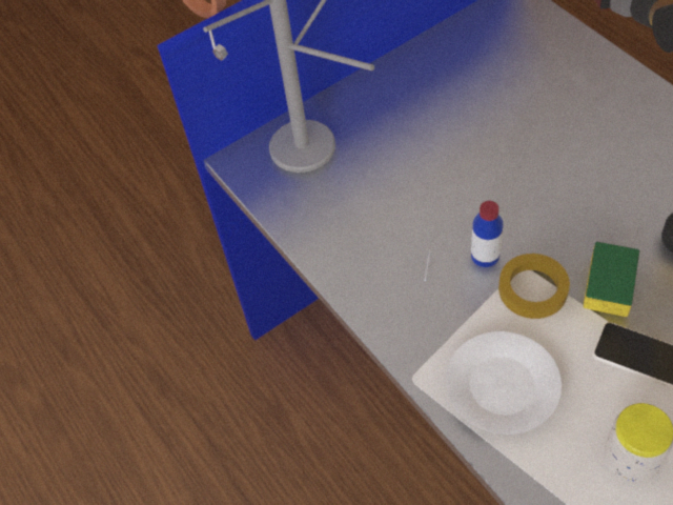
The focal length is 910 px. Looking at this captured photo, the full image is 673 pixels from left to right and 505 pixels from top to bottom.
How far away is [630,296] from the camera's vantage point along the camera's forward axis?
4.599 ft

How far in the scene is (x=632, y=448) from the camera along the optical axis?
120.2cm

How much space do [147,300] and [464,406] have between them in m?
1.20

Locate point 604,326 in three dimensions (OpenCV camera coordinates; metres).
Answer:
(0.415, 0.115, 1.410)

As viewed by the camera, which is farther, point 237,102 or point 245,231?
point 245,231

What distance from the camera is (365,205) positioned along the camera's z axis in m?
1.60

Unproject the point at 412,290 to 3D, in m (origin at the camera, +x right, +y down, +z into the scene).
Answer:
(0.125, 0.063, 1.490)

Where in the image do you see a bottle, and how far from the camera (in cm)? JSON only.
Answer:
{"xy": [487, 235], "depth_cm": 143.1}

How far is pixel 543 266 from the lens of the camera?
58.01 inches

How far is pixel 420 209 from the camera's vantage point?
158.4cm

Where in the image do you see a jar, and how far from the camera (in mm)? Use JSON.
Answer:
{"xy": [638, 442], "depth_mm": 1205}

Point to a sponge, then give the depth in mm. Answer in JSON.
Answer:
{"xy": [611, 279], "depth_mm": 1422}

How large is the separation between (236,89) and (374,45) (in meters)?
0.32

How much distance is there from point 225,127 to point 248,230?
12.32 inches

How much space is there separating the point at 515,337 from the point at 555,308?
8.3 cm

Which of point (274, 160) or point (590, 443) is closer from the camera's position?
point (590, 443)

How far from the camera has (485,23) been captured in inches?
72.54

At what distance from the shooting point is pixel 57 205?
254.4 cm

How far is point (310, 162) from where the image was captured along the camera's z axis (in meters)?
1.65

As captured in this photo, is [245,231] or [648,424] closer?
[648,424]
